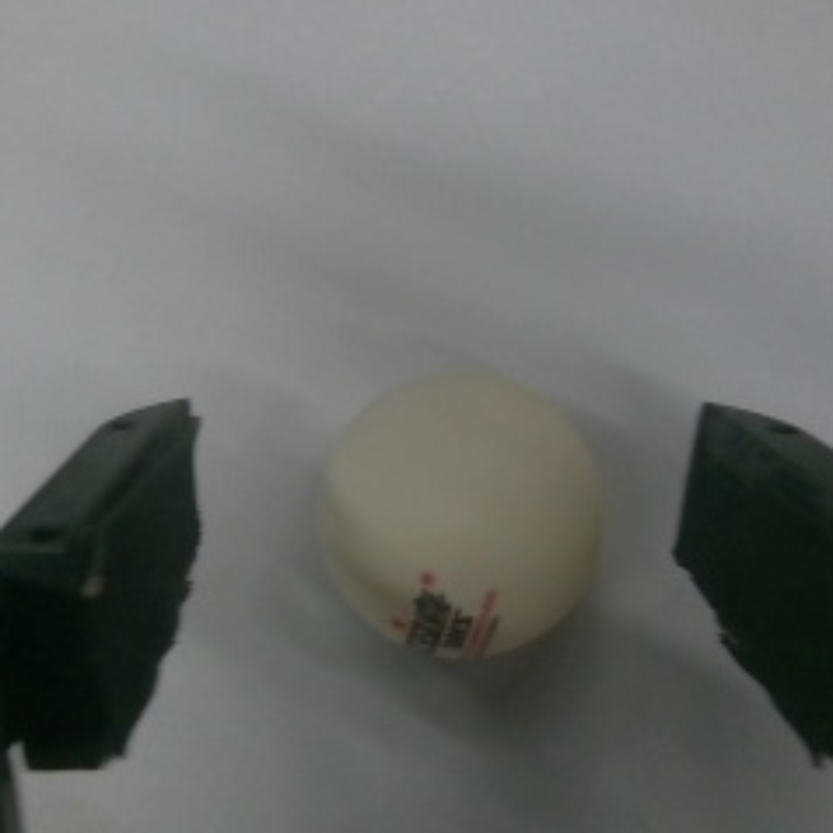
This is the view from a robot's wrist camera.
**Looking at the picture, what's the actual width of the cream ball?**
3.6 centimetres

